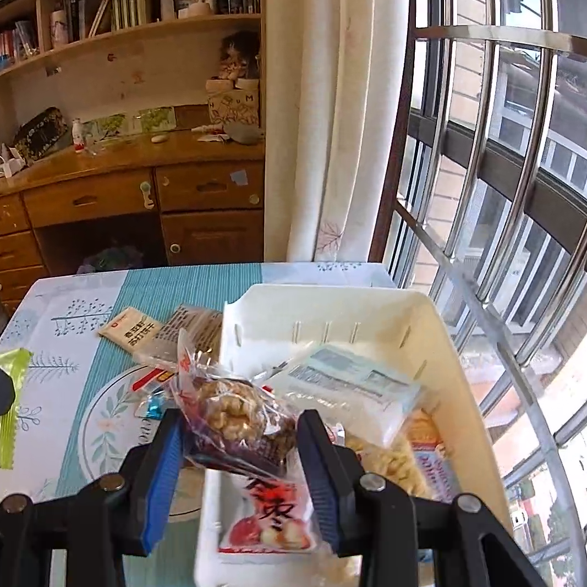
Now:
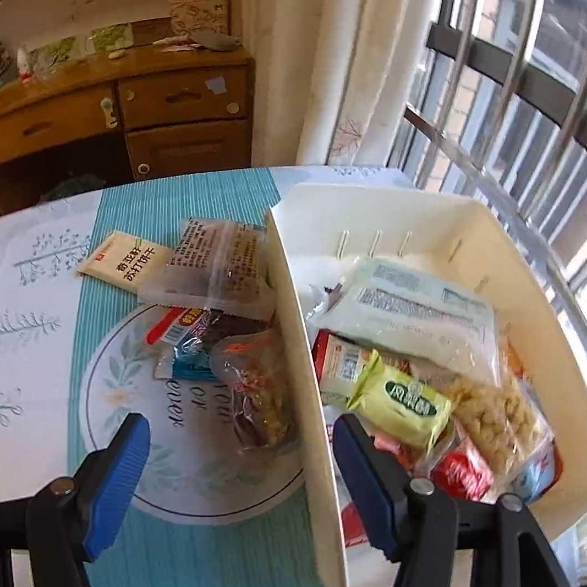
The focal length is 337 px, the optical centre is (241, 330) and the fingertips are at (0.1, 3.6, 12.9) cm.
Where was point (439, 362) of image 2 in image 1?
[339, 425]
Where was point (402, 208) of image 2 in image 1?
[352, 303]
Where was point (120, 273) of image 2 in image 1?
[126, 339]
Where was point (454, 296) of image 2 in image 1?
[379, 376]
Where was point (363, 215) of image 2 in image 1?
[315, 308]
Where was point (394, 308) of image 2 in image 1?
[314, 381]
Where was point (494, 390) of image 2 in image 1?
[382, 449]
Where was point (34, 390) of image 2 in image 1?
[51, 410]
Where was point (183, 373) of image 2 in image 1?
[153, 415]
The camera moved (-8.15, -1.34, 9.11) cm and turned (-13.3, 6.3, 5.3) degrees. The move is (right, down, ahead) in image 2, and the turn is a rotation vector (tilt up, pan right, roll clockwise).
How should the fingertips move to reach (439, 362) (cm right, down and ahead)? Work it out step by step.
Same point in image 1: (339, 425)
Lens distortion: too large to triangulate
Estimated depth: about 21.0 cm
Right of the camera: about 14.2 cm
Down from the camera: about 2.3 cm
Offset = (right, down, depth) - fingertips = (14.2, 2.3, 21.0) - (0.1, 3.6, 12.9) = (14.1, -1.3, 8.1) cm
Between the fingers? no
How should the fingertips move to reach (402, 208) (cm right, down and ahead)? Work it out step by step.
Same point in image 1: (352, 303)
Lens distortion: too large to triangulate
Estimated depth: about 28.5 cm
Right of the camera: about 15.7 cm
Down from the camera: about -11.9 cm
Offset = (right, down, depth) - fingertips = (15.7, -11.9, 28.5) - (0.1, 3.6, 12.9) = (15.6, -15.5, 15.6) cm
Between the fingers? no
